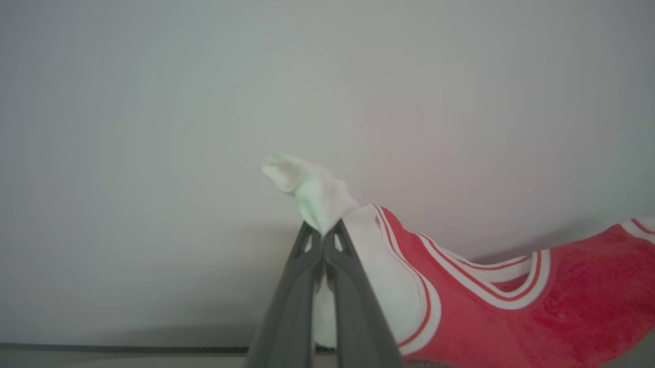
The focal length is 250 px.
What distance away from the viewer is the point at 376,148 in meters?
0.22

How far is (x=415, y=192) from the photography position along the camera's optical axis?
215mm

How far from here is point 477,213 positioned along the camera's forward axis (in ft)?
0.73

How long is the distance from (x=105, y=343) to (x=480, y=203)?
377 mm

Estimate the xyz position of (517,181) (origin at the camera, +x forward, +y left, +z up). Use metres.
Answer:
(0.221, -0.173, -0.004)

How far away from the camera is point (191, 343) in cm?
24.1

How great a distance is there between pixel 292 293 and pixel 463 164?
20.6 cm

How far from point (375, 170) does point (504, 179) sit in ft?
0.38

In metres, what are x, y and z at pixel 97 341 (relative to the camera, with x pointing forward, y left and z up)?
(0.232, 0.222, -0.161)

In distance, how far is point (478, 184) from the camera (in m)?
0.22

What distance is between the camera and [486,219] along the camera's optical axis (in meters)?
0.23

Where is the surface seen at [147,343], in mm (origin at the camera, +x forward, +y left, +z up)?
(237, 175, -164)

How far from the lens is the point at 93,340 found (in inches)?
9.13

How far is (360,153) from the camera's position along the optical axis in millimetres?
218

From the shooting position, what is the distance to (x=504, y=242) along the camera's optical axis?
9.47 inches
